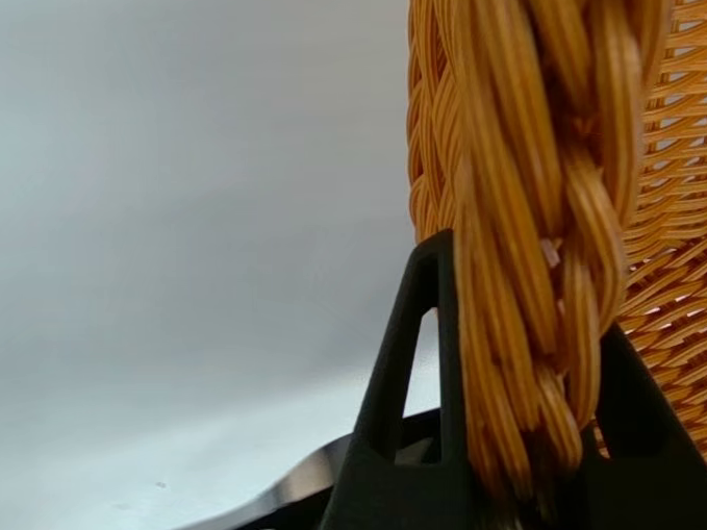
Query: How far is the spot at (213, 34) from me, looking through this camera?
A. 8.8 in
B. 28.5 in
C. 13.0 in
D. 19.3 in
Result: A
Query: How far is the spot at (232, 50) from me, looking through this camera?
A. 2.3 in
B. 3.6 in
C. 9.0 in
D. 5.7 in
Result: C
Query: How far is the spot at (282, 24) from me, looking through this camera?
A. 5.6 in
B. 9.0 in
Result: B
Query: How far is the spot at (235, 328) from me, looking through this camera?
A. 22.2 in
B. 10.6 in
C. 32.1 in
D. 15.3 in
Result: B
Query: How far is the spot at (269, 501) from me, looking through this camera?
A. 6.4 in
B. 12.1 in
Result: B
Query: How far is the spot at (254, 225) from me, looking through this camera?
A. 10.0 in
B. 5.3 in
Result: A
